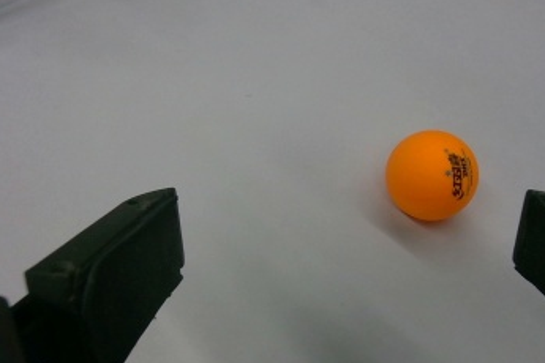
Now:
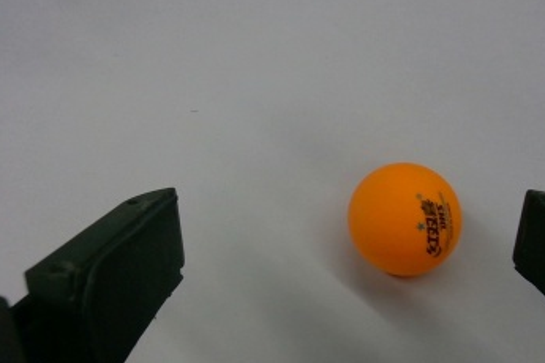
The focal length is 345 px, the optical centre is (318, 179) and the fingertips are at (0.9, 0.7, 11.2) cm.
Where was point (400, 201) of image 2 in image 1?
[429, 156]
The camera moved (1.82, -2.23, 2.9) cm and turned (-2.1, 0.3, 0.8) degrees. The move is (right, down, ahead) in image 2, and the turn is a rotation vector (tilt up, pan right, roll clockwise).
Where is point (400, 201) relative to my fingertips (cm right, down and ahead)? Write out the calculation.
Same point in image 1: (429, 156)
Lens distortion: small
With the camera's turn undone = (429, 156) rotated by (2.1, -0.3, -0.8) degrees = (427, 142)
Shift in y = 142 - 201 = -59 px
Pixels from centre = 142 - 179 = -37 px
Depth = (focal length * move down - pixels from centre * move ahead) / shift = (345 * (-2.23) - (-37) * 2.9) / (-59) = (-769.35 - (-107.3)) / (-59) = -662.05 / (-59) = 11.2 cm
Right of the camera = (x - centre x) * depth / focal length = (400 - 318) * 11.2 / 345 = 2.7 cm
Down from the camera = (y - centre y) * depth / focal length = (201 - 179) * 11.2 / 345 = 0.7 cm
From the fingertips = (right, down, depth) - fingertips = (2.7, 0.7, 11.2) - (0.9, 0.7, 11.2) = (1.8, 0.0, 0.0) cm
Between the fingers? yes
